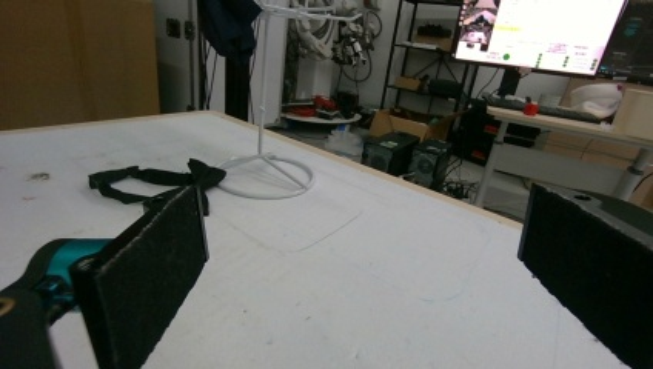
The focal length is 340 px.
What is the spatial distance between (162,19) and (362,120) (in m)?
1.90

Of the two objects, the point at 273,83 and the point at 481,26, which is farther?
the point at 273,83

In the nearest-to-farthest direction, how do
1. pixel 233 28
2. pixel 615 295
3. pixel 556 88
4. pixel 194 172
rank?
1. pixel 615 295
2. pixel 233 28
3. pixel 194 172
4. pixel 556 88

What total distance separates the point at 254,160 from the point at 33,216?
26.0 centimetres

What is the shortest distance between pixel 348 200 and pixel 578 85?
1.73m

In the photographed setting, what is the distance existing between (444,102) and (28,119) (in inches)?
113.60

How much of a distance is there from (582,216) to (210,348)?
208 millimetres

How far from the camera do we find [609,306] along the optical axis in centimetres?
6.6

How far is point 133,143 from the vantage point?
505mm

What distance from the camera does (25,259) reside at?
0.841ft

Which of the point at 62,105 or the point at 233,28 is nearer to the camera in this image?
the point at 233,28

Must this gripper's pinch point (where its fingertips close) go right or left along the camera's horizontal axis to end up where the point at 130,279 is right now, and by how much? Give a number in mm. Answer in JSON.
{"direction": "left", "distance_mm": 43}

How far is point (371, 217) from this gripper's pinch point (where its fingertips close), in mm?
276

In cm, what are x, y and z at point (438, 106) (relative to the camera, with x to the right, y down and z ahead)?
(101.8, -70.5, 305.2)

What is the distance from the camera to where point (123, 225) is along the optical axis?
0.31 meters

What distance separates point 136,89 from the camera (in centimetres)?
190.3

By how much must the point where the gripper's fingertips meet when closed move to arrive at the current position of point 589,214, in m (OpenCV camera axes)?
(0.045, 0.000, -0.044)

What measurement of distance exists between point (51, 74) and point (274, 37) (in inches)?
55.82

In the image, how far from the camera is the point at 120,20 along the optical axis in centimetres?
171.8

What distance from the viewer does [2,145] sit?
1.462ft

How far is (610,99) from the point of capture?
54.61 inches

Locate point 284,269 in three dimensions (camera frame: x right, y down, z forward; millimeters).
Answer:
(-36, 72, 281)

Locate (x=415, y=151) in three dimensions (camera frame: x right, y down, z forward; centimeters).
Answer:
(46.9, -17.2, 177.9)

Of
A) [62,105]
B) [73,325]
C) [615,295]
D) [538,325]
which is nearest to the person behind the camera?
[615,295]

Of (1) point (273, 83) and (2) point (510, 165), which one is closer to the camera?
(2) point (510, 165)

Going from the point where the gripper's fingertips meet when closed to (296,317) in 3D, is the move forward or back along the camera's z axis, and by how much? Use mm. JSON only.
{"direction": "forward", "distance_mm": 124}

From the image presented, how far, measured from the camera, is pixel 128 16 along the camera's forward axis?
1739 millimetres
